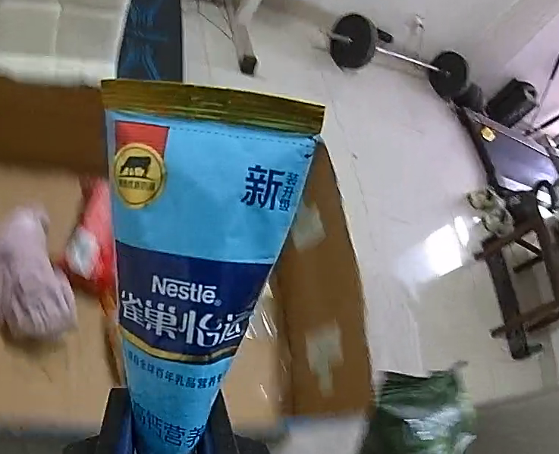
camera to the spot at [61, 122] distance pls
Give it in m. Answer: 0.350 m
Which is nearer to the camera, would you say: the spot at [17, 82] or the spot at [186, 294]? Answer: the spot at [186, 294]
Now find how far the spot at [17, 82] is from the spot at [507, 7]. Give it in m. Answer: 2.876 m
The spot at [351, 342] or the spot at [189, 154]: which one is farther away from the camera? Answer: the spot at [351, 342]
How far does the camera sit from the spot at [507, 7]? Give it in m. Answer: 2.343 m
Guess how far the spot at [444, 199] is from the lens. Give it in m. Answer: 2.161 m
How far do you reckon the spot at [444, 199] is from the spot at [61, 122]? Give it in m. Answer: 2.062 m
